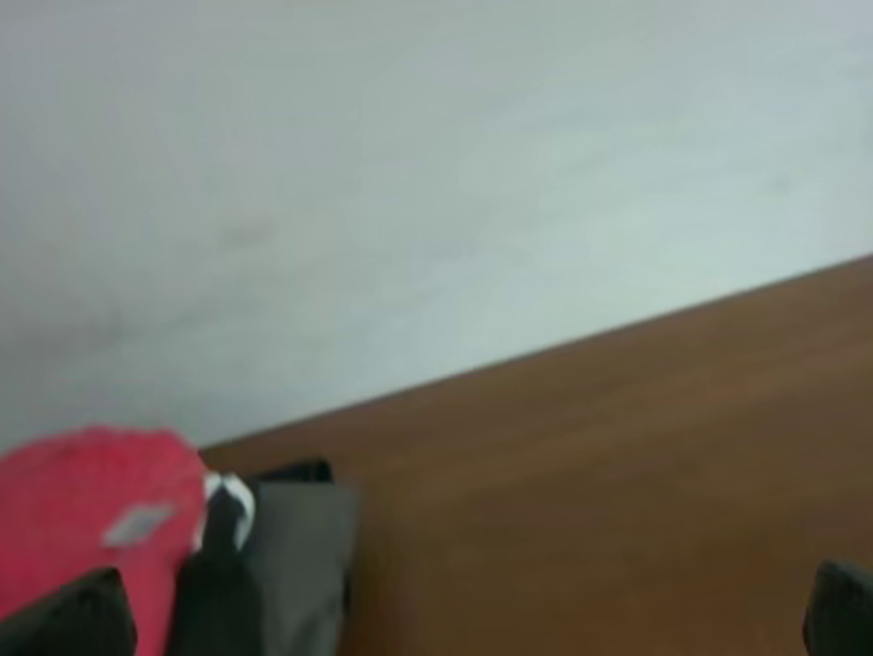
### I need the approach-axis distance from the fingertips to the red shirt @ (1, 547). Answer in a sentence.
For the fingertips to be even with the red shirt @ (1, 547), the arm must advance 16.9 centimeters.

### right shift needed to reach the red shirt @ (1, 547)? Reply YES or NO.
NO

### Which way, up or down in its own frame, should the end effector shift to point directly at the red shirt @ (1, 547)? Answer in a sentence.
In the gripper's frame, the vertical direction toward the red shirt @ (1, 547) is down.

